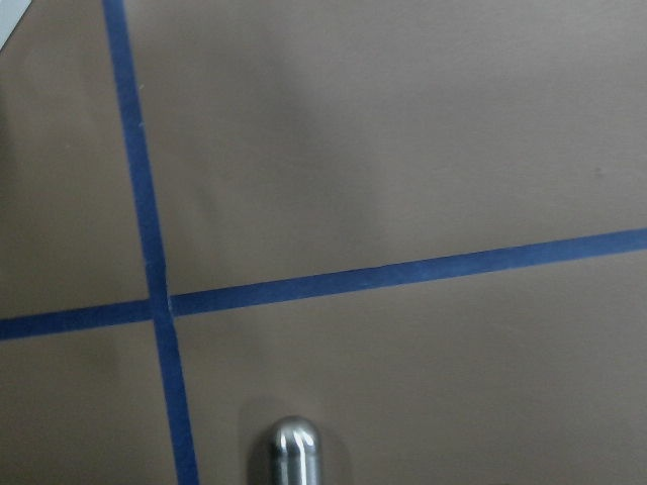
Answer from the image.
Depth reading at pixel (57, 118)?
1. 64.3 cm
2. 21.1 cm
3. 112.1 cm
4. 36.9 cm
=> 2
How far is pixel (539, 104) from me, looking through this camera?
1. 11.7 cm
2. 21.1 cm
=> 2
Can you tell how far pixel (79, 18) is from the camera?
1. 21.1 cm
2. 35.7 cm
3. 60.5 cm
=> 1
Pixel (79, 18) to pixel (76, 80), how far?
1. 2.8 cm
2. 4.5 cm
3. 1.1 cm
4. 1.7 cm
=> 1
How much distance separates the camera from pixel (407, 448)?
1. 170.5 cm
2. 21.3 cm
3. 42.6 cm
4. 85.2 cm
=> 2
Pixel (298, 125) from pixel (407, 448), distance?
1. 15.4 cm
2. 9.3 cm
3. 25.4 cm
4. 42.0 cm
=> 1
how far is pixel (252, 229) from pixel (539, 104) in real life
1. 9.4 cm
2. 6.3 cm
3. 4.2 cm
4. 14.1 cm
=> 4
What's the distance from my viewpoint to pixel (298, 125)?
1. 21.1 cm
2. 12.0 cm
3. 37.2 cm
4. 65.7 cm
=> 1
